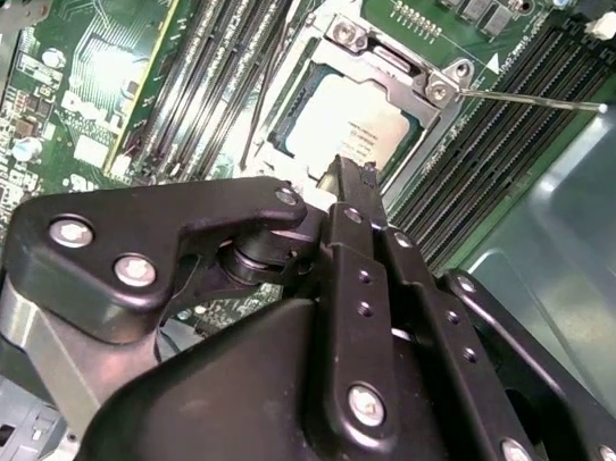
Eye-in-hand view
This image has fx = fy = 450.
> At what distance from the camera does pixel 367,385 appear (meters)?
Around 0.067 m.
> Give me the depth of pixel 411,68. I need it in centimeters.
Looks like 18.2 cm.
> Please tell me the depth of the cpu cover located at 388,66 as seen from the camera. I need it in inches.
It's about 7.0 in away.
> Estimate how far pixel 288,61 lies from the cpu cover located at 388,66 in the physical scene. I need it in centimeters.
About 4.1 cm.
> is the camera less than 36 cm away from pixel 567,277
Yes.
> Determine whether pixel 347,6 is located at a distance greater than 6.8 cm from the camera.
Yes.
